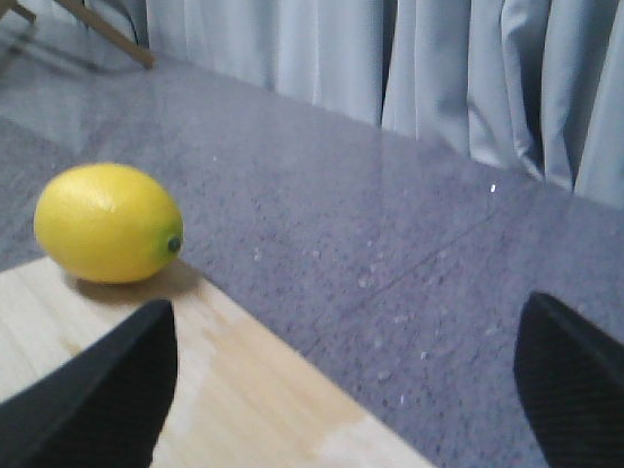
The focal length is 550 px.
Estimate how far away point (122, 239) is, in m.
0.282
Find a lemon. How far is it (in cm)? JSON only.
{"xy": [106, 222], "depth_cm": 28.1}
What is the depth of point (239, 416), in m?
0.239
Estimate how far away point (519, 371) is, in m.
0.104
